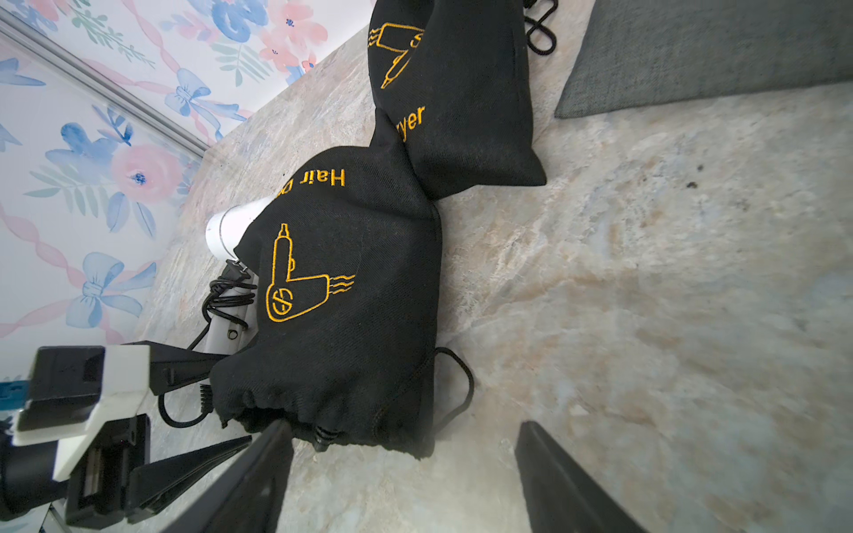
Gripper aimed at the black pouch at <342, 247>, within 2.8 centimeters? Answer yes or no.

No.

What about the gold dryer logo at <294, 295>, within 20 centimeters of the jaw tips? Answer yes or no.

Yes.

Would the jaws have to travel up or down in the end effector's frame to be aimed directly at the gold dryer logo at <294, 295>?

Down.

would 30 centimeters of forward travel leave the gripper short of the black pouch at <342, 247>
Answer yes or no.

No.

